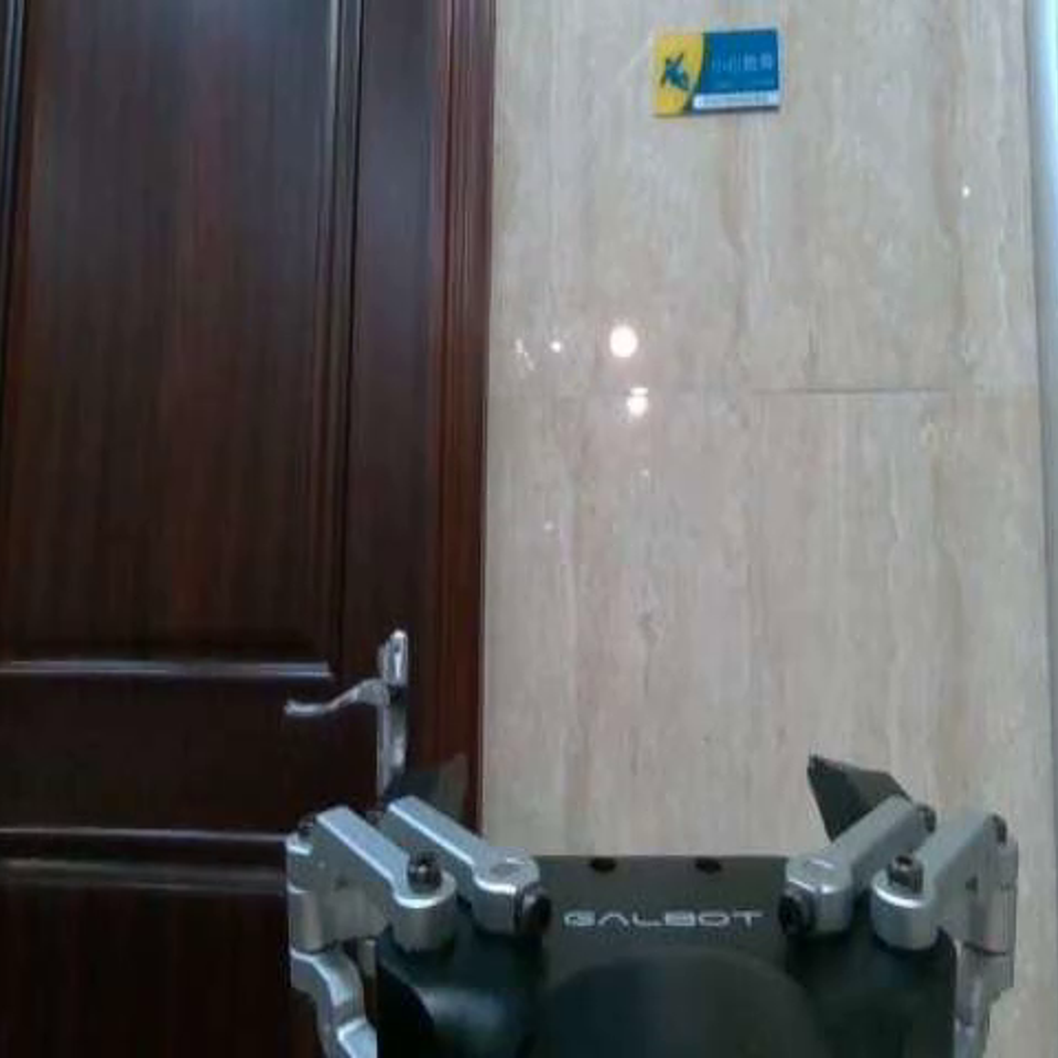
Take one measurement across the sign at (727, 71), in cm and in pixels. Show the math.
True size: about 11.9 cm
Opposite edges: (655, 75), (779, 69)
Apparent size = sqrt((779 - 655)^2 + (75 - 69)^2) = 124 px
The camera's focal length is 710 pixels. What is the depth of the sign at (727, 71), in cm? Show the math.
Depth = focal length * true size / apparent size = 710 * 11.9 / 124 = 68.1 cm
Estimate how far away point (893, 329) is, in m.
0.649
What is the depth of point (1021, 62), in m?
0.661
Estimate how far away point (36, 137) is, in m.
0.844
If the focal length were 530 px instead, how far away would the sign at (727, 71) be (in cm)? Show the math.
Depth = focal length * true size / apparent size = 530 * 11.9 / 124 = 50.9 cm
